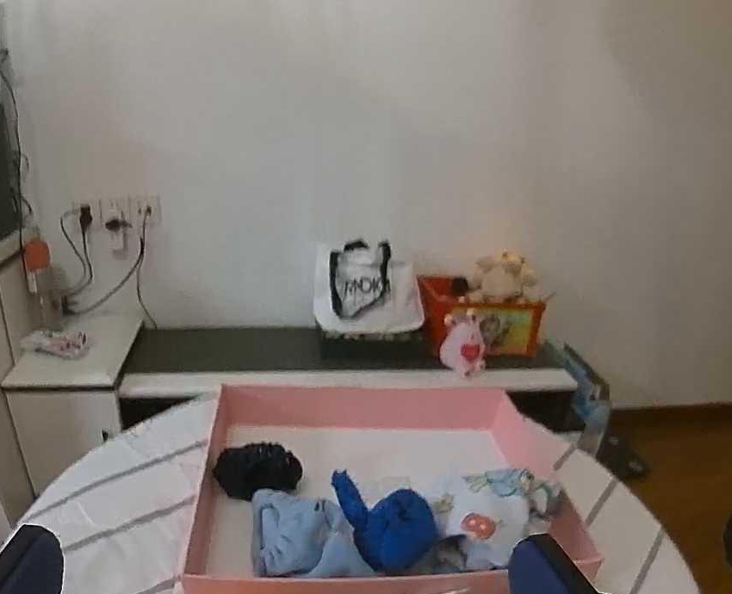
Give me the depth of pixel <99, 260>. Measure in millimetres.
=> Roughly 1403 mm
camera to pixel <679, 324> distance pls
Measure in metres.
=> Roughly 1.895 m
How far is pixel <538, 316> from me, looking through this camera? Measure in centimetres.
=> Roughly 151.0 cm
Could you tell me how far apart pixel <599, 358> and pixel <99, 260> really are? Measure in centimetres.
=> Roughly 172.0 cm
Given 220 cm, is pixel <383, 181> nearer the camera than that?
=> Yes
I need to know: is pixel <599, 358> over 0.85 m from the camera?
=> Yes
